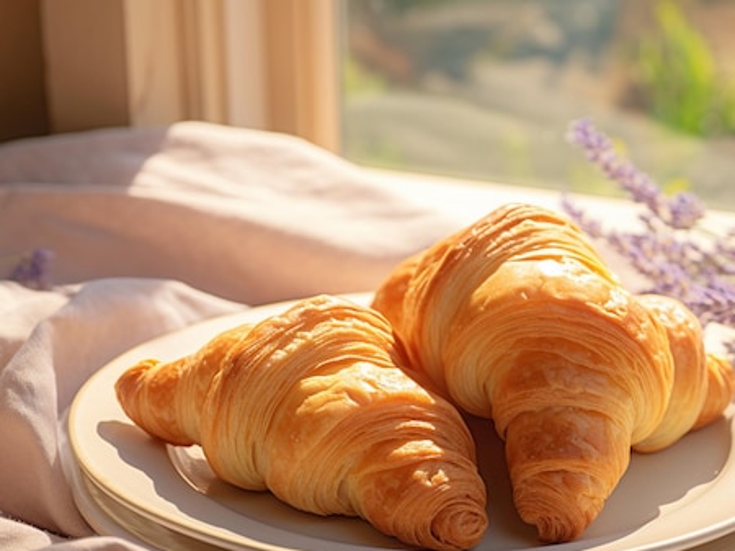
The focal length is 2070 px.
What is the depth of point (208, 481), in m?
0.746
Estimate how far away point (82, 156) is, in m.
1.075
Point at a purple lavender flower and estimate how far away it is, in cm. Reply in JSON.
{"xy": [636, 180], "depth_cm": 91.1}
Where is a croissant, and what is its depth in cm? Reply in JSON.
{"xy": [319, 421], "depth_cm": 70.4}
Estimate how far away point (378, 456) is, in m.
0.696
